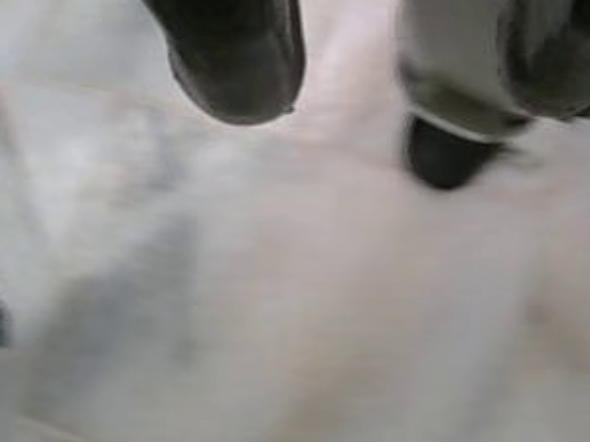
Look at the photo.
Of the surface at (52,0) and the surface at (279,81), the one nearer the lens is the surface at (279,81).
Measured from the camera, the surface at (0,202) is 0.61 m away.
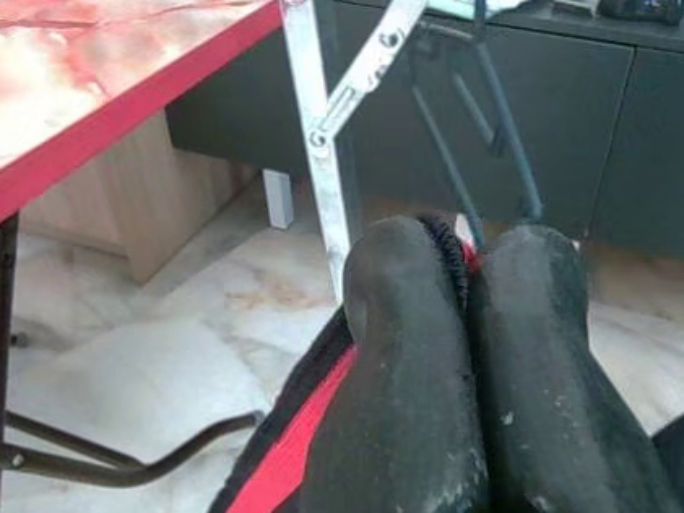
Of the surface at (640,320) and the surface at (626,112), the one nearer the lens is the surface at (626,112).
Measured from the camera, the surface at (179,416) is 0.92 m away.
